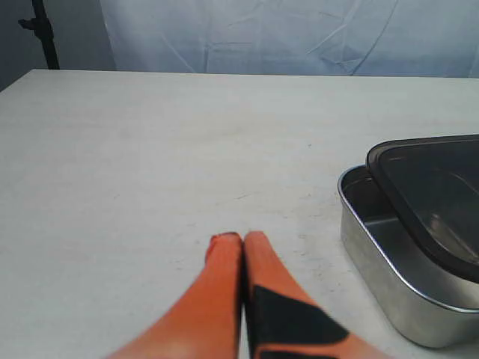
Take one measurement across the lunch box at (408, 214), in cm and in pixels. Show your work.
True size ~ 15.4 cm
Edge pixels: (408, 139), (408, 339)
Size in pixels = 339 - 139 = 200 px
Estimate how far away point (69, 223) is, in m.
0.362
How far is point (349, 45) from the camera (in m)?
0.677
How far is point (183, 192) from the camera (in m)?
0.398
